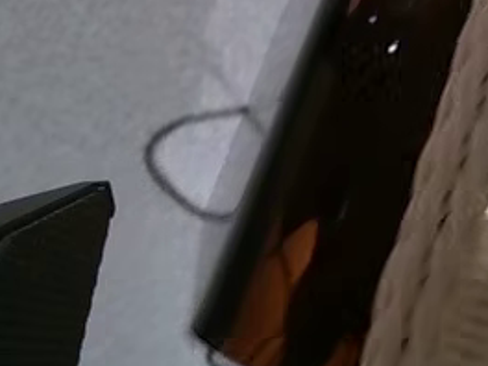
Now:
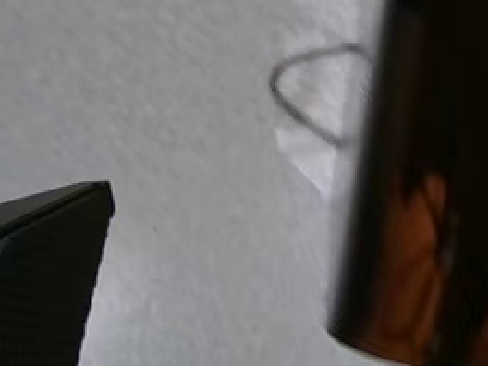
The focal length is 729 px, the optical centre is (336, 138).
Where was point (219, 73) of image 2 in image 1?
[118, 74]
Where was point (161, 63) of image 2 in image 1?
[61, 52]
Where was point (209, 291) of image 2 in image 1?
hidden
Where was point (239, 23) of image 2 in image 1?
[149, 30]
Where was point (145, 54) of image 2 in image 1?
[46, 39]
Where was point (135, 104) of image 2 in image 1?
[24, 86]
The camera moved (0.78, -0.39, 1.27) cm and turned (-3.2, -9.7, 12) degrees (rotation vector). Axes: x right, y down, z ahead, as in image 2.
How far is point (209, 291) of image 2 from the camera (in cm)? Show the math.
Match in image 1: hidden, so can't triangulate
Depth ≈ 55.8 cm
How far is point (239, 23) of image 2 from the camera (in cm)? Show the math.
Match in image 1: (149, 30)
Lens distortion: small
Without the rotation = (149, 30) rotated by (3.2, 9.7, -12) degrees = (252, 20)
Shift in x = 252 - 239 = 13 px
Pixels from centre = 252 - 336 = -84 px
Depth = (focal length × move right - pixels from centre × move ahead) / shift = (729 × 0.78 - (-84) × 1.27) / 13 = (568.62 - (-106.68)) / 13 = 675.3 / 13 = 51.9 cm
